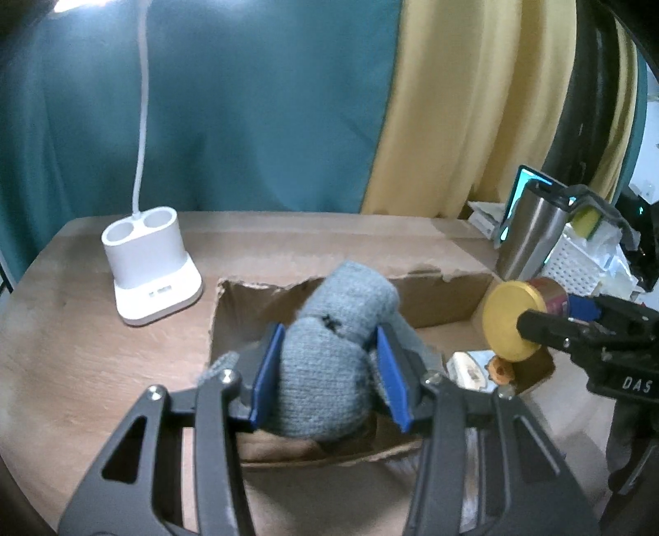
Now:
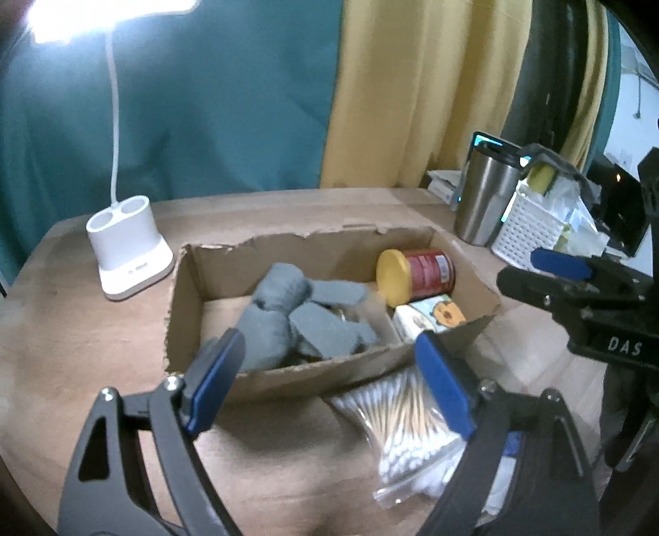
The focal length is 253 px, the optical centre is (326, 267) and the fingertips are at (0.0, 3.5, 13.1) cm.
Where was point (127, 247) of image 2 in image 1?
[149, 265]
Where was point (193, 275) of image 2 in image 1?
[234, 317]
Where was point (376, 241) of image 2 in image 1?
[438, 288]
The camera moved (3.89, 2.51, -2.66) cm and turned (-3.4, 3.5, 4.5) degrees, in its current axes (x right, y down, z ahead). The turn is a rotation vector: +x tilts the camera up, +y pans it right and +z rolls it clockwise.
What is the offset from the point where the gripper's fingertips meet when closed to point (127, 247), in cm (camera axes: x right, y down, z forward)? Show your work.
Match in image 1: (149, 265)
Lens distortion: too large to triangulate
Depth ≈ 23.0 cm
Right of the camera ≈ -23.6 cm
Down from the camera ≈ -2.4 cm
From the fingertips = (right, down, depth) - fingertips = (-23.6, -2.4, 23.0) - (0.0, 3.5, 13.1) = (-23.6, -5.9, 9.9) cm
Between the fingers? no
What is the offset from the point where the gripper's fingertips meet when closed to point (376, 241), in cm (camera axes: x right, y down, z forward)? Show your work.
Match in image 1: (438, 288)
Lens distortion: too large to triangulate
Depth ≈ 24.6 cm
Right of the camera = (x - centre x) · depth / focal length = (376 - 326) · 24.6 / 253 = 4.9 cm
Down from the camera = (y - centre y) · depth / focal length = (241 - 267) · 24.6 / 253 = -2.5 cm
From the fingertips = (right, down, depth) - fingertips = (4.9, -2.5, 24.6) - (0.0, 3.5, 13.1) = (4.9, -6.0, 11.5) cm
Between the fingers? no
